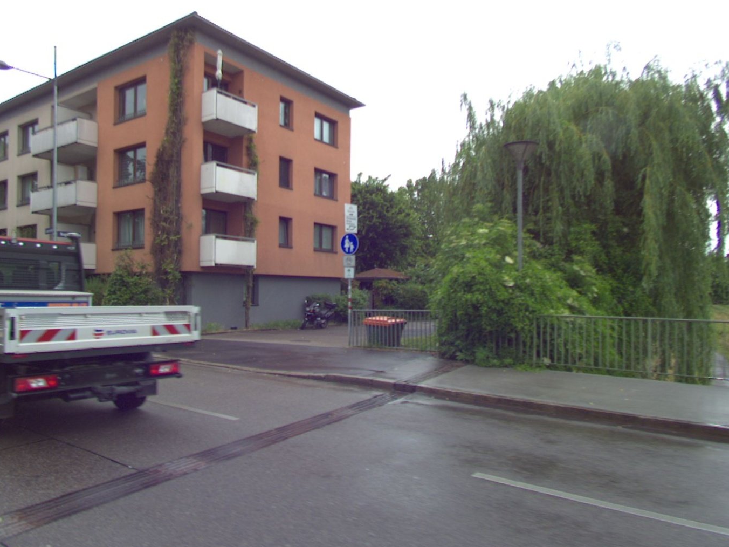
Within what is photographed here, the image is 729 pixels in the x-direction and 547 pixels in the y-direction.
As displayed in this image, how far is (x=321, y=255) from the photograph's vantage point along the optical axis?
27347 mm

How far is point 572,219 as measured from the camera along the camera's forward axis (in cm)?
1383

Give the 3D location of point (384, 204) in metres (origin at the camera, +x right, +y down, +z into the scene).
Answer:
(1.39, -5.00, 40.71)

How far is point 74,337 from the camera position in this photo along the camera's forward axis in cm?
424

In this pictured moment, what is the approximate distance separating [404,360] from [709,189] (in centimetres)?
867

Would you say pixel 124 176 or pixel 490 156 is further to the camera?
pixel 124 176

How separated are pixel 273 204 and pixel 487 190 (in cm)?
1280

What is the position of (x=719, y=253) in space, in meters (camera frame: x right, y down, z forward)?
(8.20, -0.46, 13.68)

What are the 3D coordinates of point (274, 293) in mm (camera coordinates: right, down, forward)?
(-4229, 890, 24740)

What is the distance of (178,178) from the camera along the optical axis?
20.4 m

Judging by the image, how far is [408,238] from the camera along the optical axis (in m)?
42.5

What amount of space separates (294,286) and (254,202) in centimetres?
535

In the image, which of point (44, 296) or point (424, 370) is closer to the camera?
point (44, 296)

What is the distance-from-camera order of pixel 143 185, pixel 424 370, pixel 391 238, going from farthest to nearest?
pixel 391 238, pixel 143 185, pixel 424 370

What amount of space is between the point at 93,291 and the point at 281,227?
18.4 metres

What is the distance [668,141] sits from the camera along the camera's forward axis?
13565 mm

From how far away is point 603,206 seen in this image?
14.1 m

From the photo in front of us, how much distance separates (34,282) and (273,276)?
17.5 meters

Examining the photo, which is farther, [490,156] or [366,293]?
[366,293]

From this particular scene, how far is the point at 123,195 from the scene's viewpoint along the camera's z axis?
73.8ft

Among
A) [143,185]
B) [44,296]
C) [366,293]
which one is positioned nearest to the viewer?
[44,296]

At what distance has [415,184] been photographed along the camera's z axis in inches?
2979

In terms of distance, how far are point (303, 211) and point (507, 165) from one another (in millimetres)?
13735
